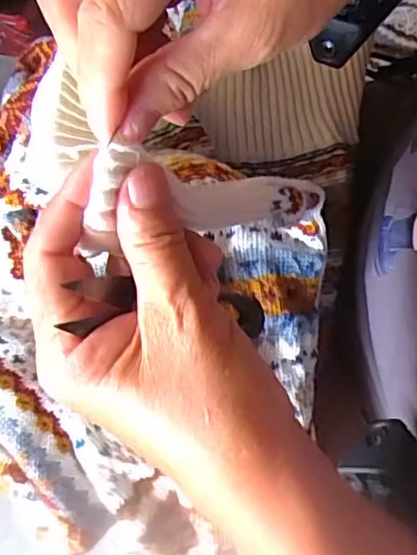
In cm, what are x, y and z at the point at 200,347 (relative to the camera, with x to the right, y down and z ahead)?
(-0.3, 2.2, 18.6)

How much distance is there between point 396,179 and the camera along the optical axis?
31.1 centimetres

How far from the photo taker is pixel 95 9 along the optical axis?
0.159m

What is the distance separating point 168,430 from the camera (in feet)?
0.615

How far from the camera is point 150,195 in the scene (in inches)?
7.78

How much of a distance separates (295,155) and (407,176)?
0.077 meters

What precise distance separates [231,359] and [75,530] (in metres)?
0.166

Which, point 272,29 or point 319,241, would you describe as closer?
point 272,29

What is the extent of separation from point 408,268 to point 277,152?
11.2 cm

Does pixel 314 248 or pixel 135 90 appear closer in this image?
pixel 135 90

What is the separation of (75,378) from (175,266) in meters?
0.049

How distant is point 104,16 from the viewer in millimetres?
159

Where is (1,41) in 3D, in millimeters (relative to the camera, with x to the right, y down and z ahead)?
(-273, -311, 717)

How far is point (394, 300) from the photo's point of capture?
0.299m

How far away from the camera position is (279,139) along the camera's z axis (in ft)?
1.160

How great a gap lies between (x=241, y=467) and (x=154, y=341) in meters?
0.046

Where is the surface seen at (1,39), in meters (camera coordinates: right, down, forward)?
(-0.272, -0.313, 0.714)

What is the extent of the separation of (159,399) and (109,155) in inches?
3.20

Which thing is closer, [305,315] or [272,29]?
[272,29]

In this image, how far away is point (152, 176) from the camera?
0.649ft

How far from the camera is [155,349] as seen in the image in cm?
18.9
